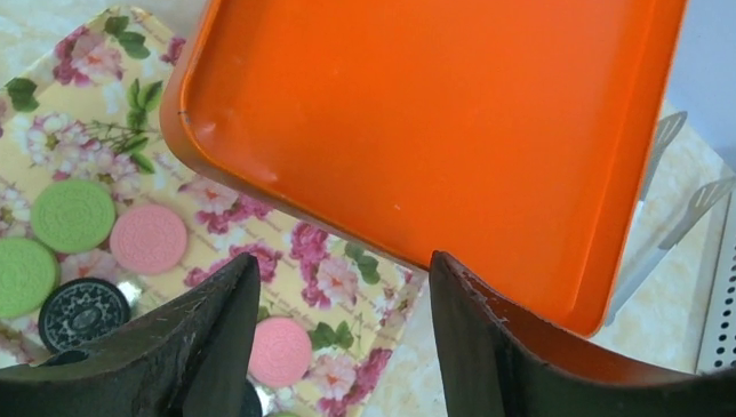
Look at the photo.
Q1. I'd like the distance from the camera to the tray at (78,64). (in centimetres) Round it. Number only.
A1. 32

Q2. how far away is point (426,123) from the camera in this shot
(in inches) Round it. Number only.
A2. 8

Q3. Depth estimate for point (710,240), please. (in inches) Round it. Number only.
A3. 23

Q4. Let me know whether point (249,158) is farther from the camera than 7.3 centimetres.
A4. yes

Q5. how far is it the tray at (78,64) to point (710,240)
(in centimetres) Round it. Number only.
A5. 66

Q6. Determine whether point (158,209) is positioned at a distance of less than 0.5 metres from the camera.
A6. yes

